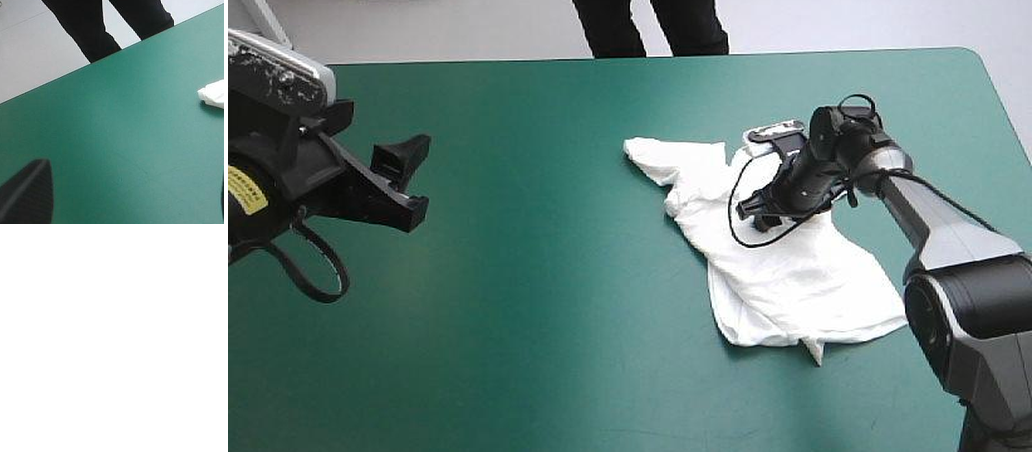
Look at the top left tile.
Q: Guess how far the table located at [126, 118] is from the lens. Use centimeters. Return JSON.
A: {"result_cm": 63.7}
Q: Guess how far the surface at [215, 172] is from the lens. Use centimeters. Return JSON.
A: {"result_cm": 52.1}
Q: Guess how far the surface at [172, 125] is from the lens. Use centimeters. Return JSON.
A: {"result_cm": 59.6}
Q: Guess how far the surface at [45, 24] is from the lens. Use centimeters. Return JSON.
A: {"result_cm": 239.2}
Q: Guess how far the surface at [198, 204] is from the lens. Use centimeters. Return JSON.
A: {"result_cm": 50.0}
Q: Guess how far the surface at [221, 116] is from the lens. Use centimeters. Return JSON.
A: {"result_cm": 57.8}
